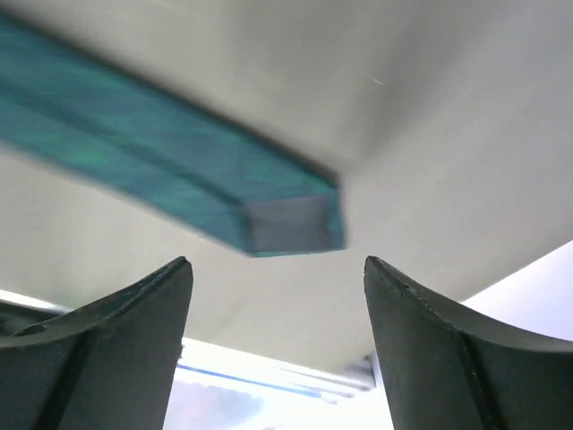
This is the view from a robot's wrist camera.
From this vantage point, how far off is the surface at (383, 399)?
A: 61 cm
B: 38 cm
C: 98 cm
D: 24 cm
B

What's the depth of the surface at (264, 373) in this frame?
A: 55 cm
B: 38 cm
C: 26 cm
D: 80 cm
B

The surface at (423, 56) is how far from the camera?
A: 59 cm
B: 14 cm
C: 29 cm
B

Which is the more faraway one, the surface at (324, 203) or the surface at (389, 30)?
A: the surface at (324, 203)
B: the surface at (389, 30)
A

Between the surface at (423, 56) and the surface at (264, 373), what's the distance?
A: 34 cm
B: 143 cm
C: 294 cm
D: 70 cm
A

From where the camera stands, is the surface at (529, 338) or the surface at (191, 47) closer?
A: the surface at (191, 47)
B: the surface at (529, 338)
B

